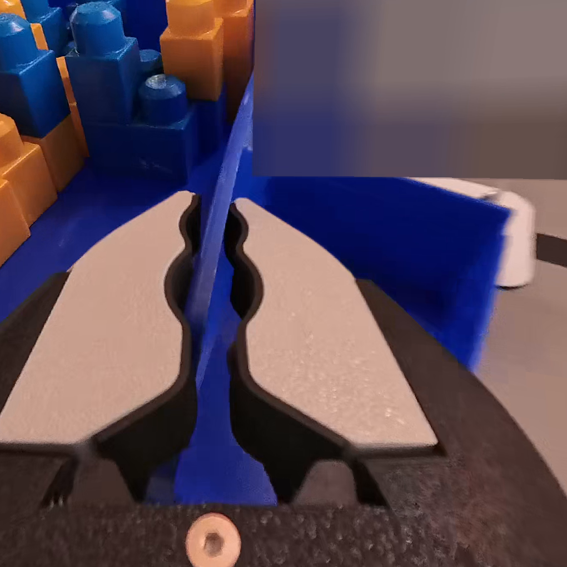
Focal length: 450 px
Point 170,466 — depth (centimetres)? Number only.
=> 12.5
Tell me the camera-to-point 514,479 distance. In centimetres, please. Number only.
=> 6.9
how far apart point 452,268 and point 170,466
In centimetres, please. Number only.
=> 34.8
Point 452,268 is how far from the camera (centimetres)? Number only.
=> 41.9
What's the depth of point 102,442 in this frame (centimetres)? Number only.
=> 6.4
